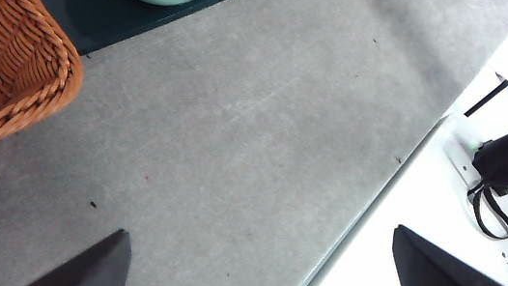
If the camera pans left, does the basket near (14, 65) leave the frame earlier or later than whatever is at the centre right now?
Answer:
Later
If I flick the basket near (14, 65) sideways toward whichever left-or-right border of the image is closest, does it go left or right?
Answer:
Left
